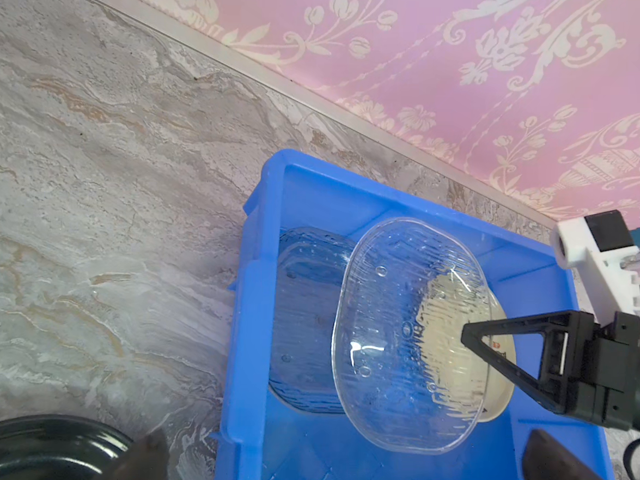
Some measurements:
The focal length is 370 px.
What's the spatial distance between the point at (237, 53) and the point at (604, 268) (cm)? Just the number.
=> 37.7
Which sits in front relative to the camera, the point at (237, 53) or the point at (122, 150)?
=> point at (122, 150)
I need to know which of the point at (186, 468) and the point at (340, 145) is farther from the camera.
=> point at (340, 145)
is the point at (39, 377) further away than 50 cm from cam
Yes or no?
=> no
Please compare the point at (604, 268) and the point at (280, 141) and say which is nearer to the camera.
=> point at (604, 268)
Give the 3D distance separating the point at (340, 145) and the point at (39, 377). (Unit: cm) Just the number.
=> 31.6
